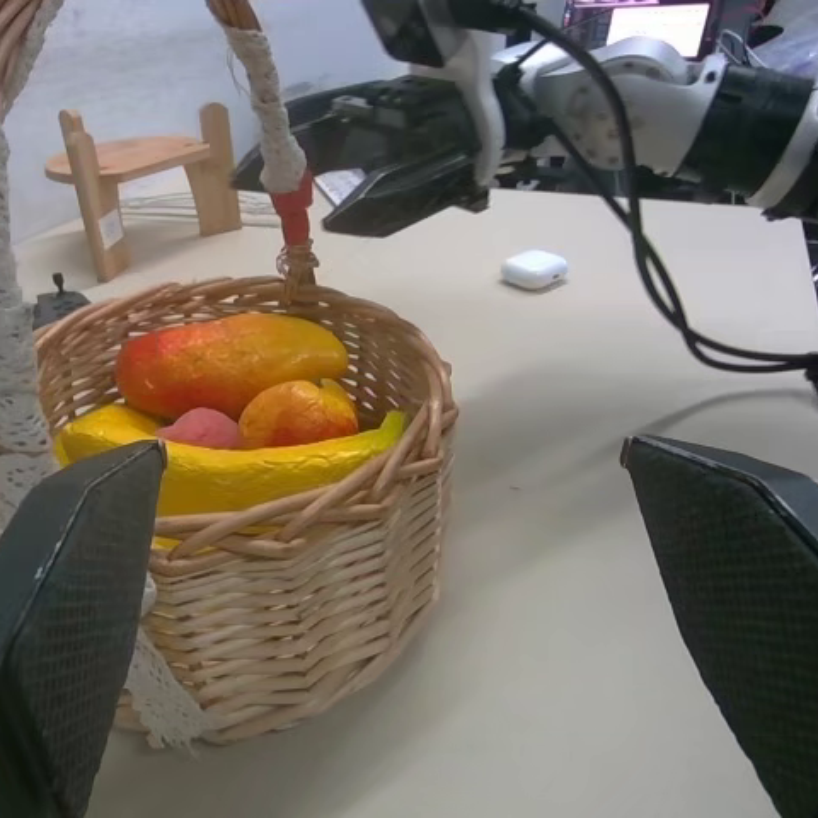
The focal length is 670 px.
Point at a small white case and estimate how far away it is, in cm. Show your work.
Pixel: (535, 266)
Edges: (501, 270), (568, 270)
Span in pixels = 568 − 501 = 67 px
Physical span ≈ 5.7 cm
Distance from the camera = focal length × physical span / span in pixels = 670 × 5.7 / 67 = 57.0 cm
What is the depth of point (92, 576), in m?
0.073
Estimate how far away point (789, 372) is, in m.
0.447
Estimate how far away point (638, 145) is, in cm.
32.0
